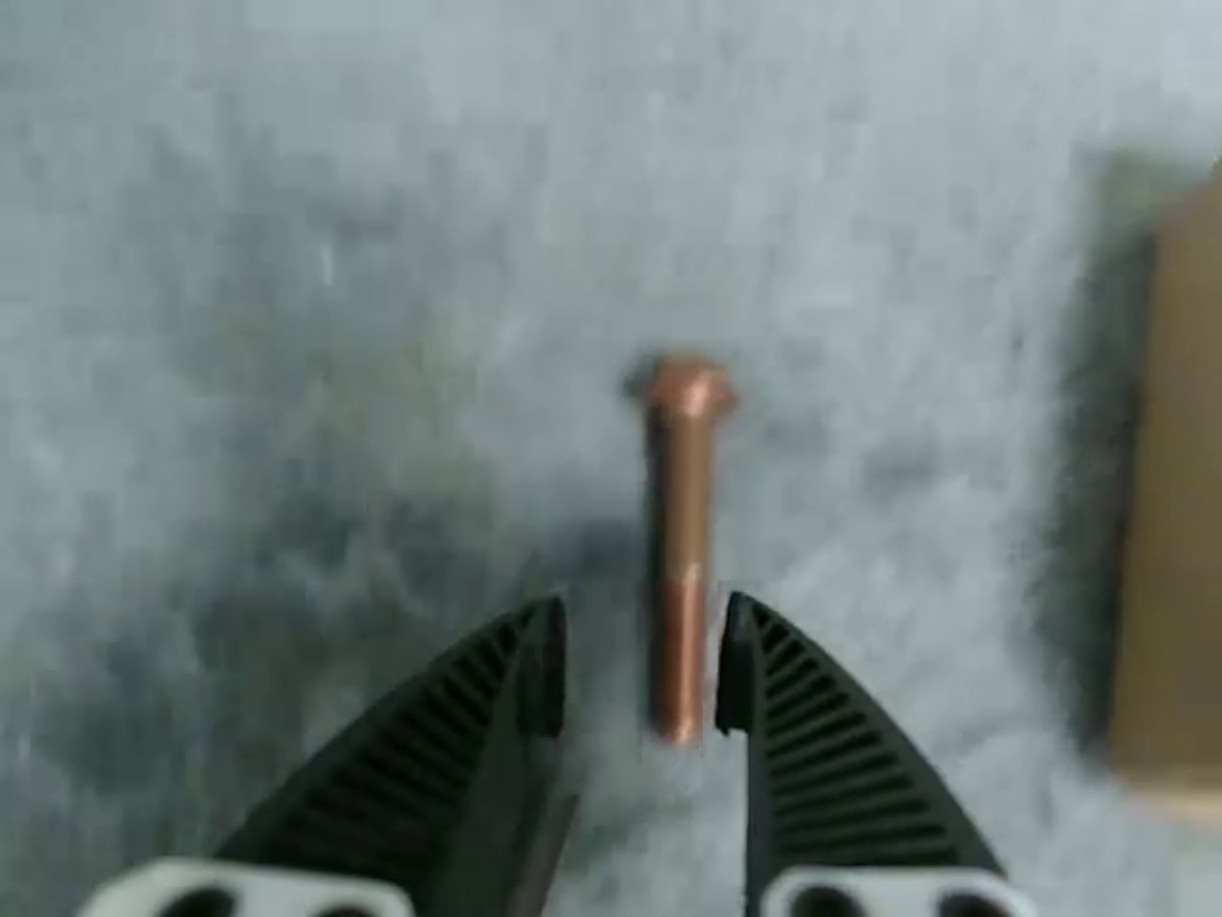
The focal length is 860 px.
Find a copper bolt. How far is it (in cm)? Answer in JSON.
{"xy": [678, 537], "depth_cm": 15.9}
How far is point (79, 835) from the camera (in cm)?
13.2
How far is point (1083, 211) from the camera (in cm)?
22.5
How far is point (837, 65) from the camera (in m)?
0.235
